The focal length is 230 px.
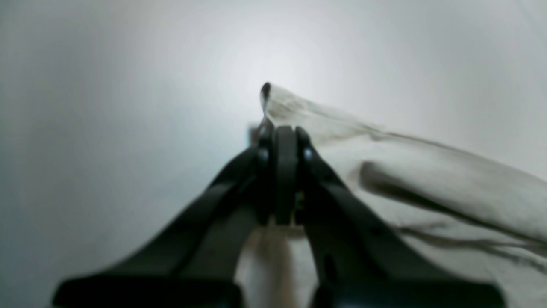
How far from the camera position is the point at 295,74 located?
0.168 metres

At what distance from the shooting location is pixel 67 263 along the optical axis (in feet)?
0.401

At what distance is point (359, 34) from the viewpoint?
0.183 m

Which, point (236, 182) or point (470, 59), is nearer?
point (236, 182)

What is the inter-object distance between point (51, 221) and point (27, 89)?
84 mm

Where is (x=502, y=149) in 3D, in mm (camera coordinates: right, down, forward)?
(175, -5, 178)

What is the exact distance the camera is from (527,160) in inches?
7.03

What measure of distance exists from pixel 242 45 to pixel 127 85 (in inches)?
3.17

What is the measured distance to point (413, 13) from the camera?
197mm

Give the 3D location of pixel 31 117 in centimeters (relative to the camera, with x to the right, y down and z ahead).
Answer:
(-14.8, -2.3, 13.7)

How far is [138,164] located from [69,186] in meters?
0.038

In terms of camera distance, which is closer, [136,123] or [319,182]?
[319,182]

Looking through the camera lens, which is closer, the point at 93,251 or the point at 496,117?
the point at 93,251

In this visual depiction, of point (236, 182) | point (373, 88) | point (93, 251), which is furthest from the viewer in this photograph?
point (373, 88)

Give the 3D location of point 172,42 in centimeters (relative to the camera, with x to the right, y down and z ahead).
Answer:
(-7.3, -7.8, 15.9)

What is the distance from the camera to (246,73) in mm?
163

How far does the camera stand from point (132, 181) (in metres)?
0.136

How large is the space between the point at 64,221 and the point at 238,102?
12.0cm

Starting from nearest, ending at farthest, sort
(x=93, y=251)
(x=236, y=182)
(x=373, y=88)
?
(x=236, y=182), (x=93, y=251), (x=373, y=88)

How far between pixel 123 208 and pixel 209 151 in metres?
0.058

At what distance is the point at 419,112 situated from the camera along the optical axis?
6.94 inches

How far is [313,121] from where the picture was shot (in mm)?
158

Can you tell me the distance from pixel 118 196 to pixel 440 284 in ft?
0.501
